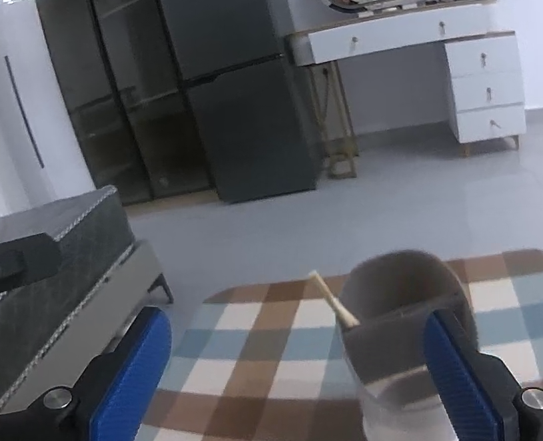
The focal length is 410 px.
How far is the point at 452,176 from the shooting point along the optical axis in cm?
161.3

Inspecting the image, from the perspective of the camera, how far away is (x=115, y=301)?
42.23 inches

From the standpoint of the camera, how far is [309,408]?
1.381 ft

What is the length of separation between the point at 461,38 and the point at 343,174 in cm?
83.5

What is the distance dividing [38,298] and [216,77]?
1.228 m

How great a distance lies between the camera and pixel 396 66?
1.999 m

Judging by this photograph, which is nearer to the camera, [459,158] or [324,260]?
[324,260]

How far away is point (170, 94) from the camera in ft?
6.214

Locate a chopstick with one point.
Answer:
(334, 299)

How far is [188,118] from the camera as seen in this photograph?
76.12 inches

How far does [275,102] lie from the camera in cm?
171.5

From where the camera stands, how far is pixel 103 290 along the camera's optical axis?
3.383 ft

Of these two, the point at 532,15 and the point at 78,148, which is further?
the point at 78,148

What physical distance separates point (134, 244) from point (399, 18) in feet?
4.300

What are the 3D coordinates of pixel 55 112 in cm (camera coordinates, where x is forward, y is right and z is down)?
(211.6, -127.5, -61.3)

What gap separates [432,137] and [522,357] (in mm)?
1899

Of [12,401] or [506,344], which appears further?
[12,401]

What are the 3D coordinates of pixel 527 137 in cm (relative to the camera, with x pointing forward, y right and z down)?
(176.0, 128.9, -41.2)
